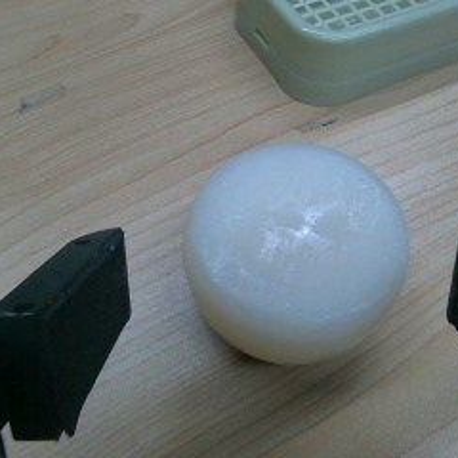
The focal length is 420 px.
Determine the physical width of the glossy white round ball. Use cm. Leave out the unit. 6.1
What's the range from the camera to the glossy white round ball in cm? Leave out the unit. 10.8
